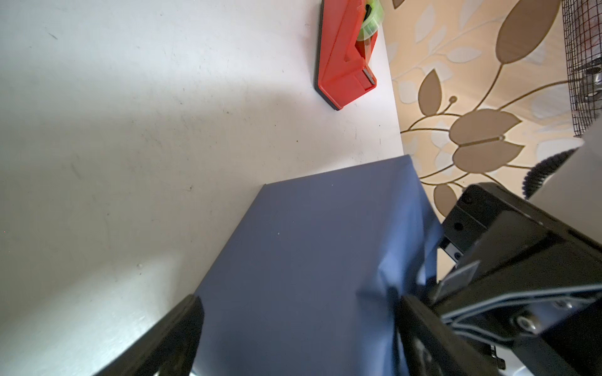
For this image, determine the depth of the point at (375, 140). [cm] about 44 centimetres
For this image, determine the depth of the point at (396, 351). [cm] about 8 centimetres
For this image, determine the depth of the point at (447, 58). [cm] about 54 centimetres
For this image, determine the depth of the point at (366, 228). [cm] about 10 centimetres
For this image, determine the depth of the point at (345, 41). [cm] about 27 centimetres
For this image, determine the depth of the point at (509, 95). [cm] about 49 centimetres
